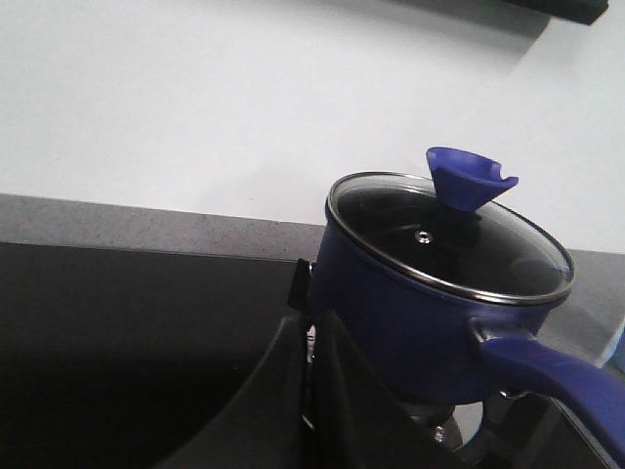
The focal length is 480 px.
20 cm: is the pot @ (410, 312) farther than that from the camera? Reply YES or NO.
YES.
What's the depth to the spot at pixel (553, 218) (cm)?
69.5
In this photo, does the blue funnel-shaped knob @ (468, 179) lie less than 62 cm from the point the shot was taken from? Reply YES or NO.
YES.
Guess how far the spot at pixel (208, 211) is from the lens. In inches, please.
22.7
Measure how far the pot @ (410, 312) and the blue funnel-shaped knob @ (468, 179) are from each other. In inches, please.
3.4
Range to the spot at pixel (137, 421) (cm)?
31.5
